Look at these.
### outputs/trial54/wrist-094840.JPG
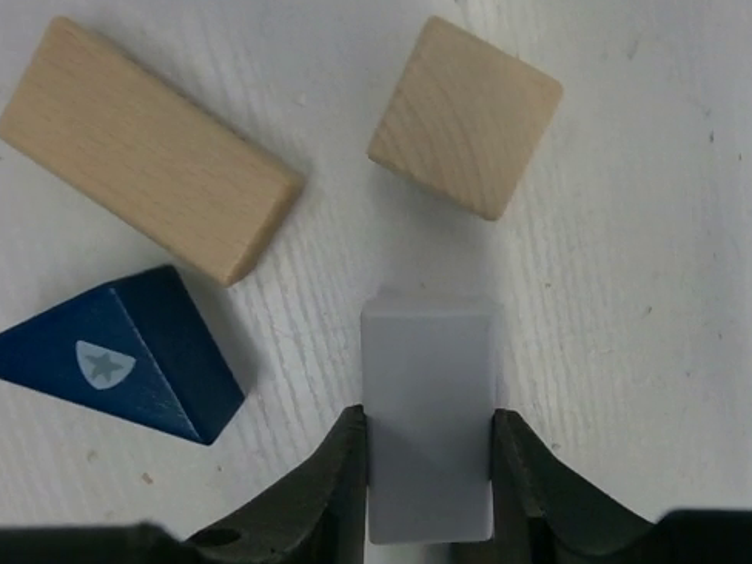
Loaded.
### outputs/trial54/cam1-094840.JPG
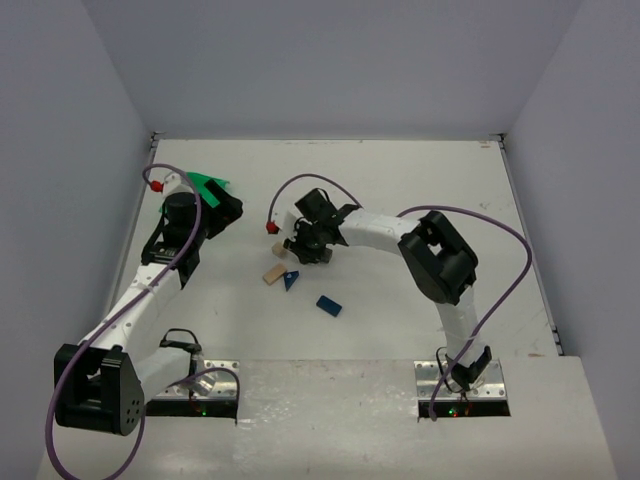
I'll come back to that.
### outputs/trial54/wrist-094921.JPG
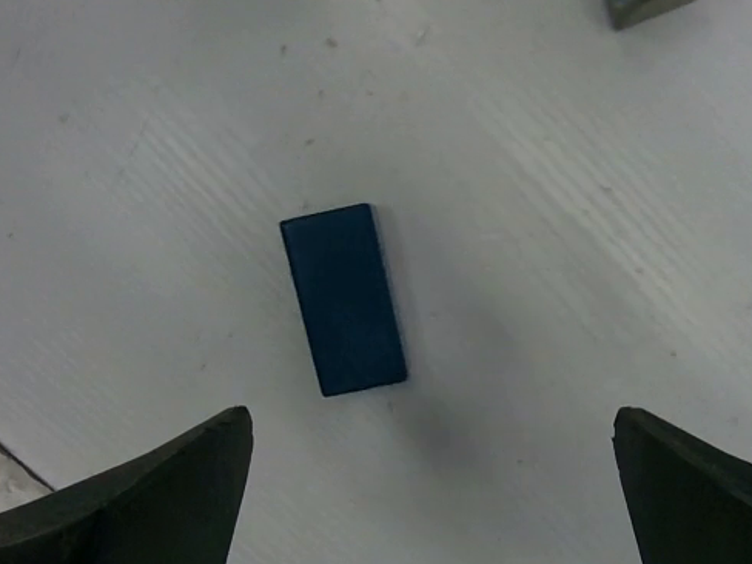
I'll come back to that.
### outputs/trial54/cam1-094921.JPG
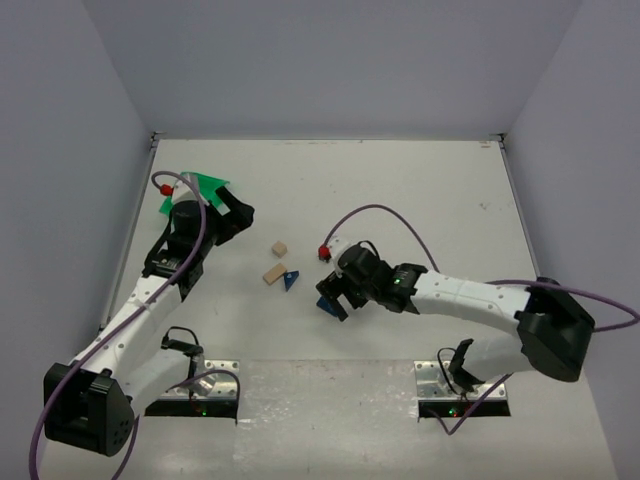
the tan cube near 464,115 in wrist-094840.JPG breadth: 3.0 cm.
